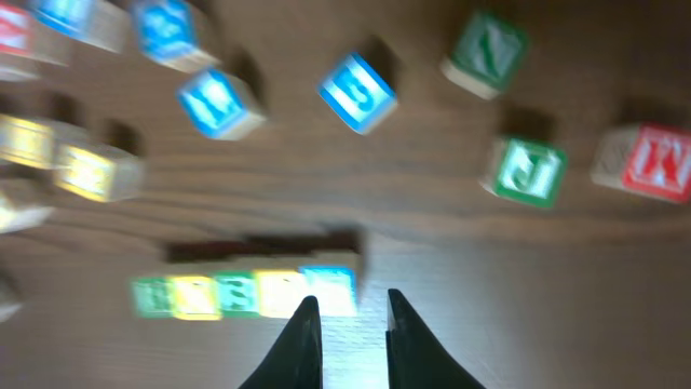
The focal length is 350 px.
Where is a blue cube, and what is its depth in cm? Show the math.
Position in the image: (356, 92)
Edges: (335, 70), (381, 119)
Apparent size = √((381 - 335)² + (119 - 70)²) = 67 px
Actual size ≈ 3.7 cm
Distance from the camera = focal length × actual size / apparent size = 350 × 3.7 / 67 = 19.3 cm
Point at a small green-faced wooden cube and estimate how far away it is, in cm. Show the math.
Position in the image: (481, 65)
Edges: (459, 40), (514, 71)
Apparent size = √((514 - 459)² + (71 - 40)²) = 63 px
Actual size ≈ 3.2 cm
Distance from the camera = focal length × actual size / apparent size = 350 × 3.2 / 63 = 17.8 cm
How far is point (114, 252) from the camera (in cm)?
27.1
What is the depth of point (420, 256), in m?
0.227
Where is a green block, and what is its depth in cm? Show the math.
Position in the image: (531, 169)
Edges: (500, 165), (560, 181)
Apparent size = √((560 - 500)² + (181 - 165)²) = 62 px
Actual size ≈ 3.1 cm
Distance from the camera = focal length × actual size / apparent size = 350 × 3.1 / 62 = 17.5 cm
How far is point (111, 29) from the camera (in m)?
0.243
